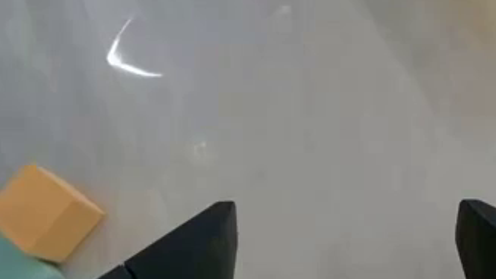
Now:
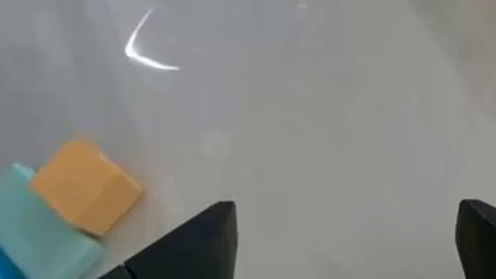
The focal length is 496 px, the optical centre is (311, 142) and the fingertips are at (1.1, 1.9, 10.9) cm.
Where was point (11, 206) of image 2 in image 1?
out of view
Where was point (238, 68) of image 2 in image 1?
[216, 76]
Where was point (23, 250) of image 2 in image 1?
out of view
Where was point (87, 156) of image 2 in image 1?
[43, 182]
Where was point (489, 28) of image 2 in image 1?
[450, 35]
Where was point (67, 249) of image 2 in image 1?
out of view
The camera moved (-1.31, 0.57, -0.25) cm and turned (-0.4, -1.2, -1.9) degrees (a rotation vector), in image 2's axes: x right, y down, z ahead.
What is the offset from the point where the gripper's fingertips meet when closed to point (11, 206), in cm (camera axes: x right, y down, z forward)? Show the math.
Match in image 1: out of view, so can't triangulate
Estimated depth: about 21.8 cm
Right of the camera: about -13.4 cm
Down from the camera: about 2.9 cm
Offset = (right, down, depth) - fingertips = (-13.4, 2.9, 21.8) - (1.1, 1.9, 10.9) = (-14.5, 1.0, 10.9) cm
Between the fingers? no
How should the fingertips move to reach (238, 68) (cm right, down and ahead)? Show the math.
Match in image 1: (216, 76)
Lens distortion: small
Corrected for the turn = (216, 76) rotated by (0.4, 1.2, 1.9) degrees = (229, 70)
Disparity in x = 229 - 238 = -9 px, too small to triangulate
Estimated depth: about 25.9 cm
Right of the camera = (x - centre x) * depth / focal length = (238 - 311) * 25.9 / 496 = -3.8 cm
Down from the camera = (y - centre y) * depth / focal length = (68 - 142) * 25.9 / 496 = -3.9 cm
Offset = (right, down, depth) - fingertips = (-3.8, -3.9, 25.9) - (1.1, 1.9, 10.9) = (-4.9, -5.8, 15.0) cm
Between the fingers? no
